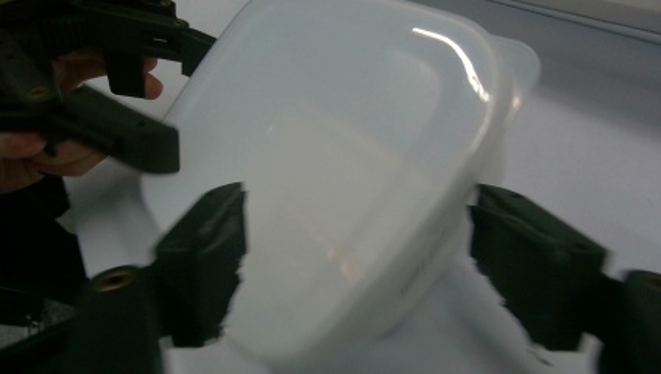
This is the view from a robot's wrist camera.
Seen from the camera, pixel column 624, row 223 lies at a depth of 5.0 in.
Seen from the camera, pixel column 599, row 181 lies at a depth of 5.4 in.
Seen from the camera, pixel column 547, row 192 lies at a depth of 5.6 in.
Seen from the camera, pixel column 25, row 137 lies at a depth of 5.9 in.
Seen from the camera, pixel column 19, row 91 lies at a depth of 5.1 in.
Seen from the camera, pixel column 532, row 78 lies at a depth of 6.5 in.
